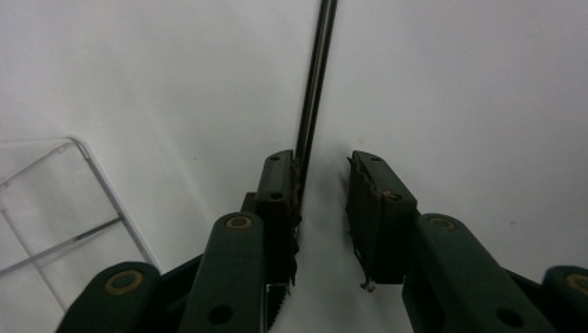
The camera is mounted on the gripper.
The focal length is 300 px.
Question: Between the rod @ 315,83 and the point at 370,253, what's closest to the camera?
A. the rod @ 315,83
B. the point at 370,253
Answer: B. the point at 370,253

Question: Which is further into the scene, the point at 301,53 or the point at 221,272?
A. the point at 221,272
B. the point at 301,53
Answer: B. the point at 301,53

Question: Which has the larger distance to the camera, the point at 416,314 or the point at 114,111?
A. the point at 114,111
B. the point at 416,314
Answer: A. the point at 114,111

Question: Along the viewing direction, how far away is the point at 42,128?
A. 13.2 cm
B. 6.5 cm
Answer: A. 13.2 cm

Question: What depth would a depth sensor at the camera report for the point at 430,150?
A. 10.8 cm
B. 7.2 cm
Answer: A. 10.8 cm

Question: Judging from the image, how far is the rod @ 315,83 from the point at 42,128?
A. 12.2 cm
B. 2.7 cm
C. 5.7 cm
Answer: A. 12.2 cm

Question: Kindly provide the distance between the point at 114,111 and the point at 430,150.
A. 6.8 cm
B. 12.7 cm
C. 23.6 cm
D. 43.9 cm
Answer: B. 12.7 cm

